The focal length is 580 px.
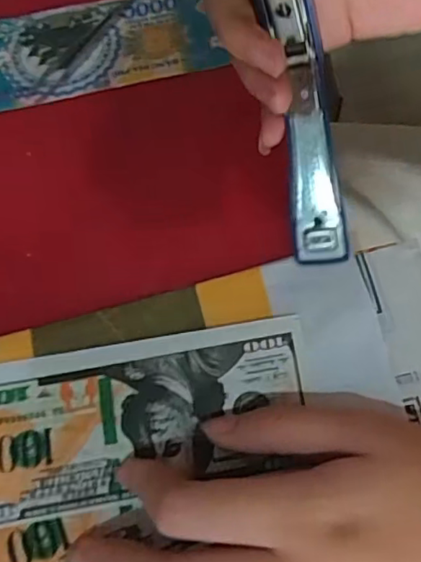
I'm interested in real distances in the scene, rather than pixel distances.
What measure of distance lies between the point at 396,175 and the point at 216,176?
13.6cm

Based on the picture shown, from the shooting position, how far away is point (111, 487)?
9.42 inches

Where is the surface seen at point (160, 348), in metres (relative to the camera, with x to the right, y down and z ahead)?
(-0.020, 0.027, 0.247)

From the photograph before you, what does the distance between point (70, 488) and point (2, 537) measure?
0.028 meters

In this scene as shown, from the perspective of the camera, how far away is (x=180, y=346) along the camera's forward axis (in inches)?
9.66

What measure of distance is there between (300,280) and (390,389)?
0.058 metres

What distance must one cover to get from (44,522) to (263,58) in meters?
0.193

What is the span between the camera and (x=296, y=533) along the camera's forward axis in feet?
0.615

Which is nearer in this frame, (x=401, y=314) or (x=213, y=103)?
(x=401, y=314)

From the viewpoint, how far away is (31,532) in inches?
9.30

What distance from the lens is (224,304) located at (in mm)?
251

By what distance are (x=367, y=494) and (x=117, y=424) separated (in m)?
0.104

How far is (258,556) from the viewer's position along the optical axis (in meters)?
0.190

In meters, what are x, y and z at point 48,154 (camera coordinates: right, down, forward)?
(-0.081, -0.064, 0.296)

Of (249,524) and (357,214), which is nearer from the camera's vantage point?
(249,524)

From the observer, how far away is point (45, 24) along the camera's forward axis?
320 mm

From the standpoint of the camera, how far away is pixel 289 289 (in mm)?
248

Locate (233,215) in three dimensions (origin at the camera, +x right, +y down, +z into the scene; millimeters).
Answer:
(11, -31, 271)

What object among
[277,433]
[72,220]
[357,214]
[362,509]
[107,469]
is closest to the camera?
[362,509]

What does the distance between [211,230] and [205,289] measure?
0.032 m

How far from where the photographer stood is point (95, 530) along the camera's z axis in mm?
234

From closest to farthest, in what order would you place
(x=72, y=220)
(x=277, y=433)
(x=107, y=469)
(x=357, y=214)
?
(x=277, y=433), (x=107, y=469), (x=72, y=220), (x=357, y=214)

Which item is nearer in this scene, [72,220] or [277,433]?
[277,433]
